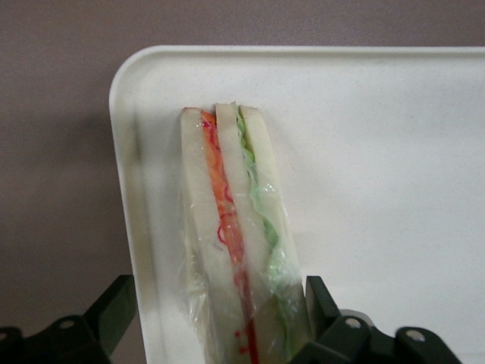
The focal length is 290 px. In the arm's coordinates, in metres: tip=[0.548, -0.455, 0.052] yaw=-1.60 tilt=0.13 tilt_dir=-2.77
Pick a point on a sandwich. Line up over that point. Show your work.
Sandwich: at (236, 243)
Spot straight below the gripper: (222, 280)
Offset right in the picture ~ 0.007 m
Offset up in the picture ~ 0.033 m
Picture right, in the arm's axes = (cos(yaw), sin(yaw)) = (cos(-1.60), sin(-1.60)) = (-0.029, -1.000)
Picture up, in the arm's axes = (-sin(yaw), cos(yaw)) = (1.000, -0.029)
Move = offset right * picture right + offset up * picture up = 0.007 * (-0.029, -1.000) + 0.033 * (1.000, -0.029) = (0.033, -0.008) m
New position = tip + move = (0.548, -0.455) + (0.033, -0.008) = (0.581, -0.463) m
Length of the move = sqrt(0.033**2 + (-0.008)**2) = 0.034 m
Already lined up (within 0.02 m)? 0.034 >= 0.02, so no
